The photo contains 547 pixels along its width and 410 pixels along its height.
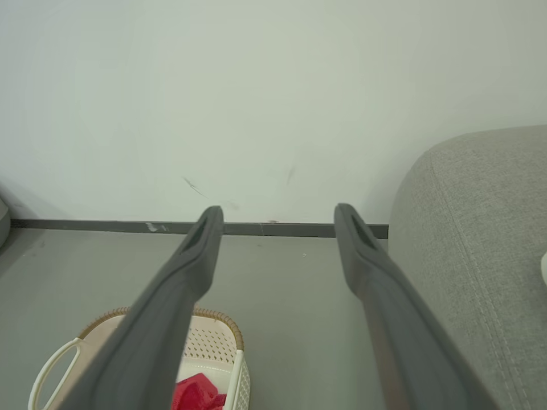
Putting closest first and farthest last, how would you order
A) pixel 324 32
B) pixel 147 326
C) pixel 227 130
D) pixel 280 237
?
pixel 147 326 < pixel 324 32 < pixel 227 130 < pixel 280 237

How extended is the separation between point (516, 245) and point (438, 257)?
2.55 inches

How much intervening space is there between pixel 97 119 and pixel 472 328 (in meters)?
0.748

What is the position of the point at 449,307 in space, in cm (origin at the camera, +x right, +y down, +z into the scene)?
(14.8, 8.6, 24.0)

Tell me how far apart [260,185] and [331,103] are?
24.8cm

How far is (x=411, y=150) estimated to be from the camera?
51.8cm

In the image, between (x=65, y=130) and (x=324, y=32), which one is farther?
(x=65, y=130)

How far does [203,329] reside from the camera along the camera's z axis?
1.531 ft

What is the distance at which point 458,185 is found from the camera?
11.75 inches

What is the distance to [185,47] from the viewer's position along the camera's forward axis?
47.9cm

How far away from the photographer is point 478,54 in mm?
396

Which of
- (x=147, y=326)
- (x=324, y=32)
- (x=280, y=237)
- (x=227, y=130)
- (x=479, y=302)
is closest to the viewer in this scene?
(x=147, y=326)

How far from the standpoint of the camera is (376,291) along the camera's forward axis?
7.6 centimetres

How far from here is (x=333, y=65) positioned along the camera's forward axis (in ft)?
1.478

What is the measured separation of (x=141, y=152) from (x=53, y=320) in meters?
0.478

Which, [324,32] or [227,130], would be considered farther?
[227,130]

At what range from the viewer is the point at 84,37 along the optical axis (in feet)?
1.650

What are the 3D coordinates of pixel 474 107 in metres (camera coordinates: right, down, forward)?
(0.318, -0.154, 0.446)

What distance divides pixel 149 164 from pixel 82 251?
42.2cm

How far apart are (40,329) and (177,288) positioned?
853mm

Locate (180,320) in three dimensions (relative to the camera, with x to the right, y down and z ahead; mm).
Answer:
(-24, 30, 72)

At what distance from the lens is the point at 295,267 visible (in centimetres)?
67.4

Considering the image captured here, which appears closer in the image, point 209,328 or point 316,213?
point 209,328
